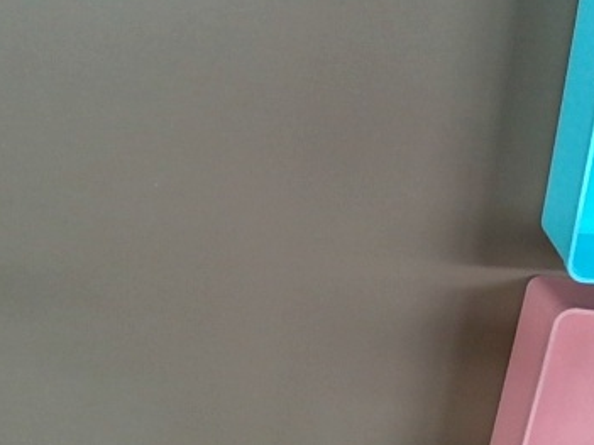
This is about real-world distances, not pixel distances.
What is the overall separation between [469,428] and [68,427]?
1.199 ft

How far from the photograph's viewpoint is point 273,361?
575mm

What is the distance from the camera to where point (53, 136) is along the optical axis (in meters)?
0.531

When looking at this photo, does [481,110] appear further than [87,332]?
No

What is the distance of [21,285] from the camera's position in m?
0.565

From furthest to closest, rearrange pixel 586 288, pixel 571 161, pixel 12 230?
1. pixel 12 230
2. pixel 586 288
3. pixel 571 161

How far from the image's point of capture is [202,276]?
557 millimetres

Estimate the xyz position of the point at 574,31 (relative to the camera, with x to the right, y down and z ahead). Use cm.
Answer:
(21.1, -14.6, 48.9)

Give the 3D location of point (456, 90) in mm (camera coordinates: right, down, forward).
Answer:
(124, -103, 507)

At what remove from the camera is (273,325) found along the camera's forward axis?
0.566 meters

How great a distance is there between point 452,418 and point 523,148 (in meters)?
0.252

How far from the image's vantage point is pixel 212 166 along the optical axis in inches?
20.93

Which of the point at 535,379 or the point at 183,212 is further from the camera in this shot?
the point at 183,212

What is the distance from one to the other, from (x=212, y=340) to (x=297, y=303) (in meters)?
0.081

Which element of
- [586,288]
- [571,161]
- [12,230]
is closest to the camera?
[571,161]

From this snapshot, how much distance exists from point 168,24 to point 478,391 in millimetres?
402

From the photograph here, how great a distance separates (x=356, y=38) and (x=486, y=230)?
18.8cm

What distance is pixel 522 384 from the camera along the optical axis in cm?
51.6

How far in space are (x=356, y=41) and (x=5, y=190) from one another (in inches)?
11.89

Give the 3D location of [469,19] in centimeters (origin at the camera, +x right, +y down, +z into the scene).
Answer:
(13.1, -15.4, 49.3)

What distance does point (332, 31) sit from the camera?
1.641 ft

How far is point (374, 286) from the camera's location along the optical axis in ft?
1.813

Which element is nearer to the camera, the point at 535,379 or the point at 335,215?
the point at 535,379
